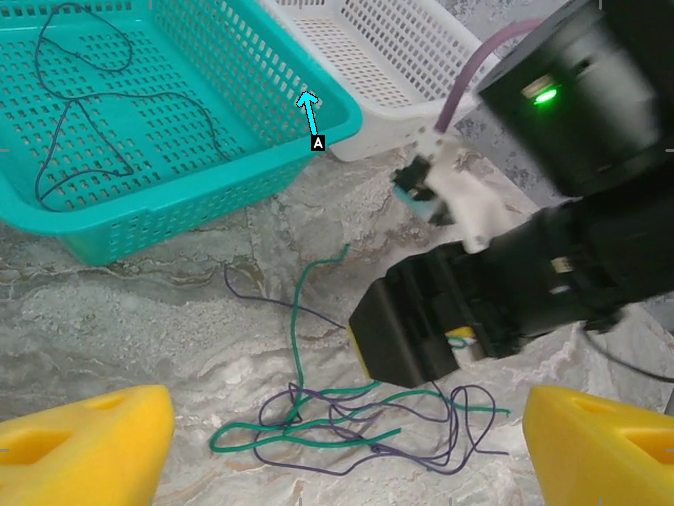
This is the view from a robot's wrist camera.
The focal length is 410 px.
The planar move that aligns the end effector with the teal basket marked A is 4 cm to the left and 4 cm up.
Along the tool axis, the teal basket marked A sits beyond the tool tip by 32 cm.
